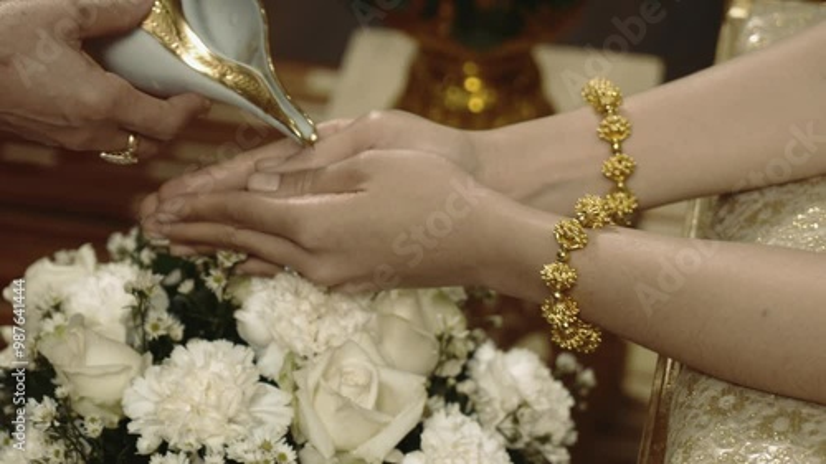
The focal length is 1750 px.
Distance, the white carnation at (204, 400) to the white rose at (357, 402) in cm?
7.3
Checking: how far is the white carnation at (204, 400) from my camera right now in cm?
77.6
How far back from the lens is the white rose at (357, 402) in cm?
80.3
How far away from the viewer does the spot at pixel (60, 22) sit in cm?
84.6
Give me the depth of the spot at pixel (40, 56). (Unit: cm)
84.7
